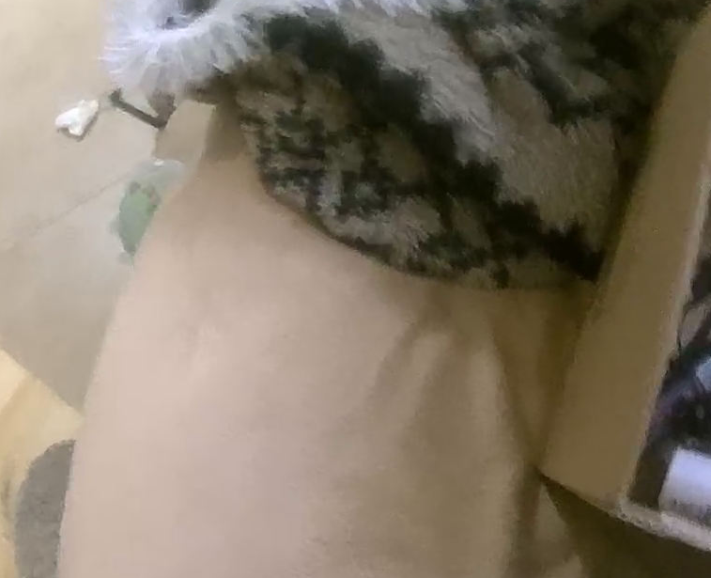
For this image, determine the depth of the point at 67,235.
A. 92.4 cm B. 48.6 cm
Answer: A
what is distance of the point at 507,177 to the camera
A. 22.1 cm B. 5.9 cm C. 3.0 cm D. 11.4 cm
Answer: A
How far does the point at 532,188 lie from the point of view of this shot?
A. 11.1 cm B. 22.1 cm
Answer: B
